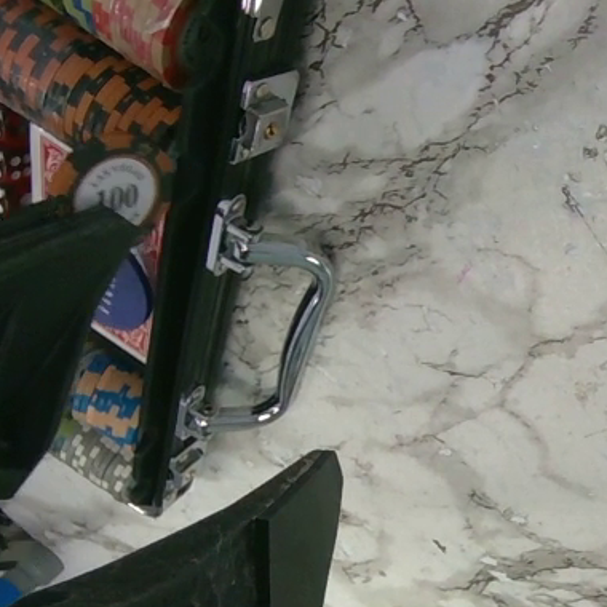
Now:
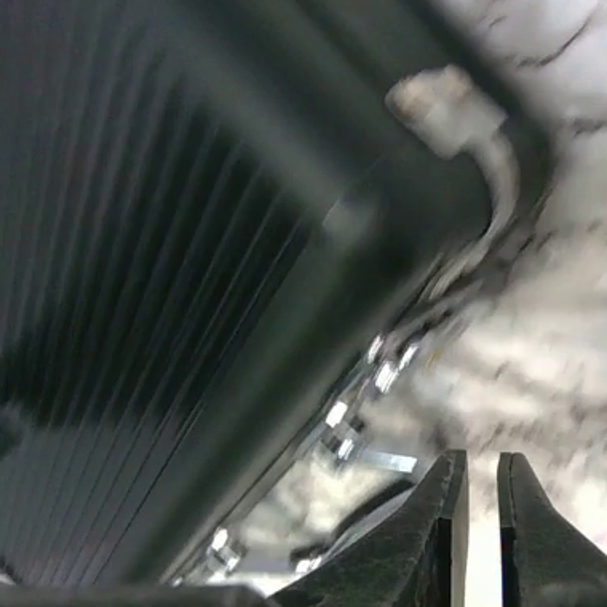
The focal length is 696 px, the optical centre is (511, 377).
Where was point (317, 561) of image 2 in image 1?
[274, 411]
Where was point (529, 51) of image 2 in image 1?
out of view
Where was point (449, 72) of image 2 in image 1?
out of view
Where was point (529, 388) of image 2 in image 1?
[369, 167]
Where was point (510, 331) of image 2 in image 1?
[339, 123]
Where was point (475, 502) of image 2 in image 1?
[369, 294]
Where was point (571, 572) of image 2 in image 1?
on the gripper
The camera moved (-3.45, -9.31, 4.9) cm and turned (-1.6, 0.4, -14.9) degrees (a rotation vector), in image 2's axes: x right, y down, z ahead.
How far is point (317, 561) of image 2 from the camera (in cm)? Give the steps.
In image 1: (274, 411)
Lens distortion: small
With the camera's turn undone = (274, 411) rotated by (1.6, -0.4, 14.9) degrees = (270, 329)
Parallax in y = 329 - 561 = -232 px
Pixels from centre = 329 - 377 = -48 px
Depth = (focal length × move down - pixels from centre × move ahead) / parallax = (696 × (-9.31) - (-48) × 4.9) / (-232) = (-6479.76 - (-235.2)) / (-232) = -6244.56 / (-232) = 26.9 cm
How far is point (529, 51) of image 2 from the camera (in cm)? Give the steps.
In image 1: out of view, so can't triangulate
Depth ≈ 14.5 cm
